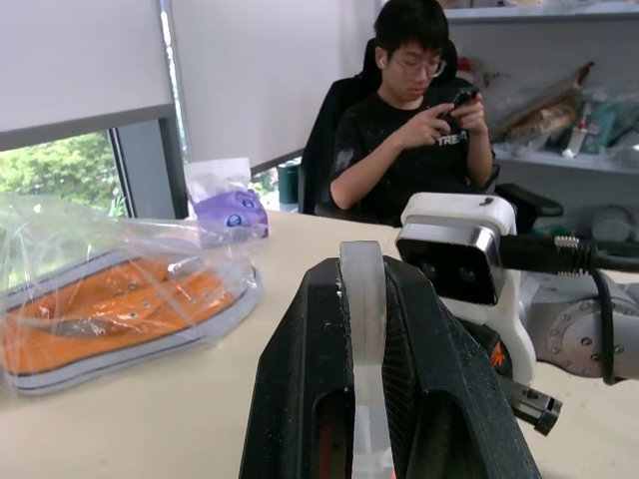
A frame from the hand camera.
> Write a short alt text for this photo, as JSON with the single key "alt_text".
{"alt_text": "A black gripper holds a pale object over a table, with a person in a black T-shirt sitting behind it."}
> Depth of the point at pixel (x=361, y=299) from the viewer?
Approximately 0.084 metres.
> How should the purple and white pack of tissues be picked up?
Grip it gently around its sides, since the soft pack can be crushed easily.
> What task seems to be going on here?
A robot gripper seems to be holding a pale, narrow object upright above the table.
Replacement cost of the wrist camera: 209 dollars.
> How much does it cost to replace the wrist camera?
Replacing the wrist camera costs 209 dollars.
